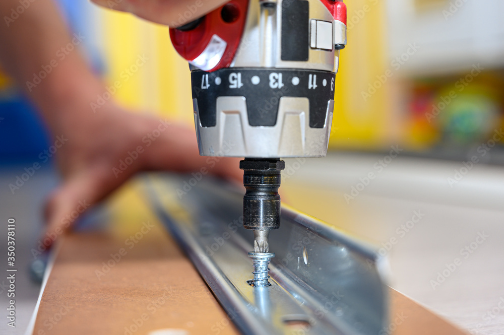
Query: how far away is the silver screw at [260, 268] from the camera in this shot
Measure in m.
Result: 0.226 m
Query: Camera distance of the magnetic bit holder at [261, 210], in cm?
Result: 21.6 cm
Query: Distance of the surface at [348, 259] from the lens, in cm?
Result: 21.1 cm
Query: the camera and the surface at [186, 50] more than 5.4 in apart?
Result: yes
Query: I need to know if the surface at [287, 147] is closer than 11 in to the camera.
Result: yes
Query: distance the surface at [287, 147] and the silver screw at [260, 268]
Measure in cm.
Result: 4.1 cm
